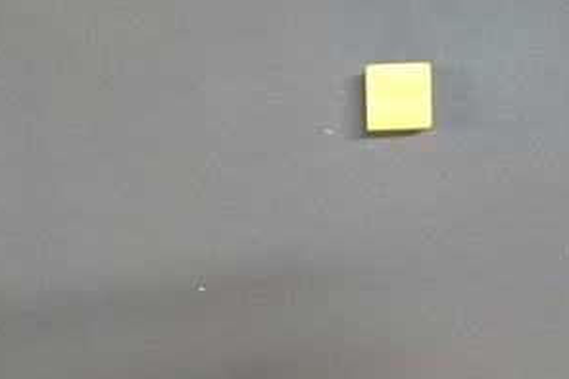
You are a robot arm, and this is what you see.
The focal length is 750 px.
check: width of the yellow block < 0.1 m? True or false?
true
